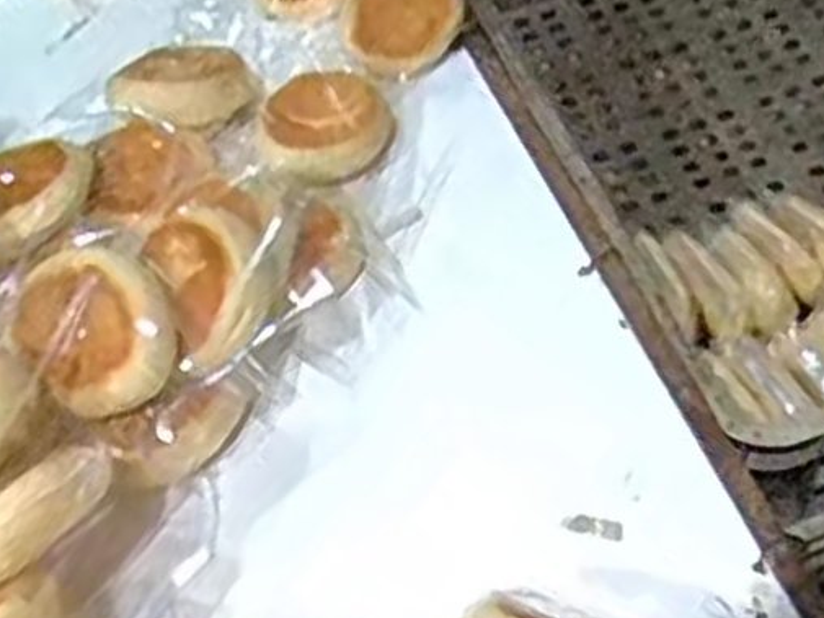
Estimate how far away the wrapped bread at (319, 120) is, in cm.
86.7
